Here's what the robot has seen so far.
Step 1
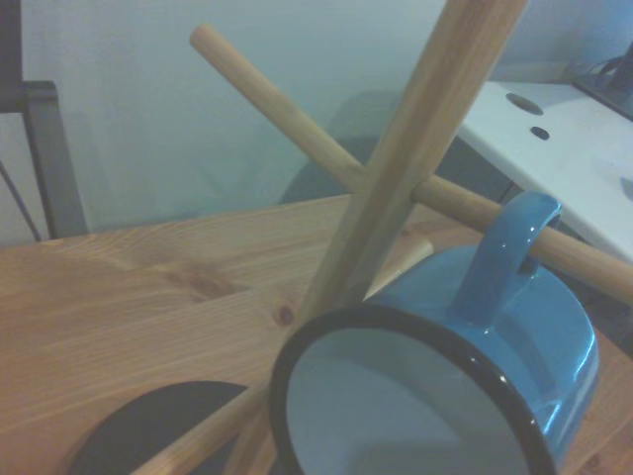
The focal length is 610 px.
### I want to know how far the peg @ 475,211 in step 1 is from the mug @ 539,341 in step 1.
Approximately 0.042m.

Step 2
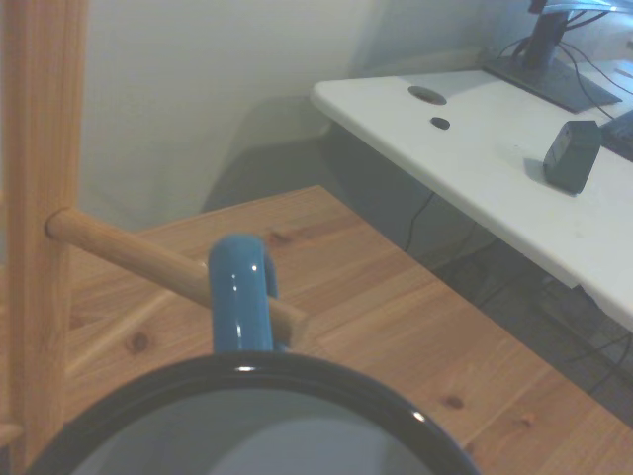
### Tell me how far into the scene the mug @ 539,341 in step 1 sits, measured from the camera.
Close to 0.174m.

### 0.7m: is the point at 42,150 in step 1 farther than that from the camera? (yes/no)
No.

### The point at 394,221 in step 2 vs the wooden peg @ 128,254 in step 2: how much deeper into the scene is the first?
Estimated 1.332m.

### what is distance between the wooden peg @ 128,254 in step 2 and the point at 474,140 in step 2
Best guess: 0.794m.

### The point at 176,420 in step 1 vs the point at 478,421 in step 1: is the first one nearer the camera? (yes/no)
No.

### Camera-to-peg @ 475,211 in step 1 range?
About 0.171m from the camera.

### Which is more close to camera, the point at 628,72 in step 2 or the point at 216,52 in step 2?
The point at 216,52 in step 2.

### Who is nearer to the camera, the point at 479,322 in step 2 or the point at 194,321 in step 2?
The point at 194,321 in step 2 is the nearer one.

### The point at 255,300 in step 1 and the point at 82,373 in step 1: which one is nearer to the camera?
The point at 82,373 in step 1, it seems.

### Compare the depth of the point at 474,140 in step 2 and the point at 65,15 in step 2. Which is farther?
I think the point at 474,140 in step 2.

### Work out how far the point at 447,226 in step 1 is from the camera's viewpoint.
The point at 447,226 in step 1 sits about 0.619m away.

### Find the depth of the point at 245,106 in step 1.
About 0.846m from the camera.

